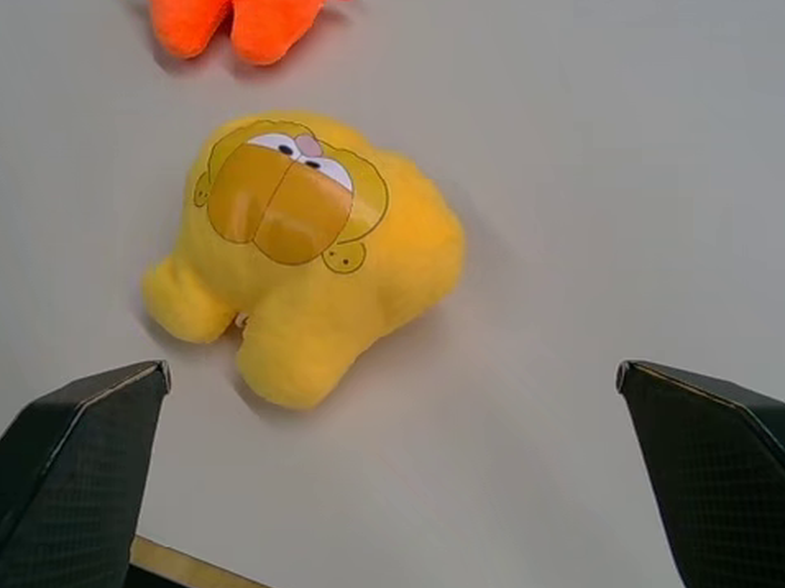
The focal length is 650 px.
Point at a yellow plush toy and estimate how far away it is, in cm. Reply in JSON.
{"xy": [317, 235], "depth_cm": 20.6}
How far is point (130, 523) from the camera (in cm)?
8.5
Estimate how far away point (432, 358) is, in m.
0.248
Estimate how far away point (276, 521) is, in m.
0.228
